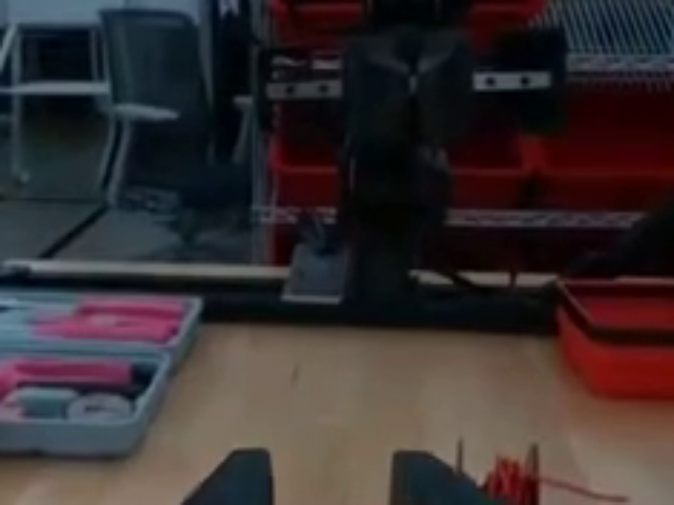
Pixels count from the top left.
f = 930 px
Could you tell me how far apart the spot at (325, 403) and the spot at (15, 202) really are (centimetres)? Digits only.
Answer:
424
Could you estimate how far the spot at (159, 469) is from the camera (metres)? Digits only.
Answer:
0.52
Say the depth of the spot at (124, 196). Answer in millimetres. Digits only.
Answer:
3292
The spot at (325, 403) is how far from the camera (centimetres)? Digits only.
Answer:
62
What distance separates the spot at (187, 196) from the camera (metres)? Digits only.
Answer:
3.26
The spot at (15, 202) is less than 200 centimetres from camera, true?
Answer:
No.
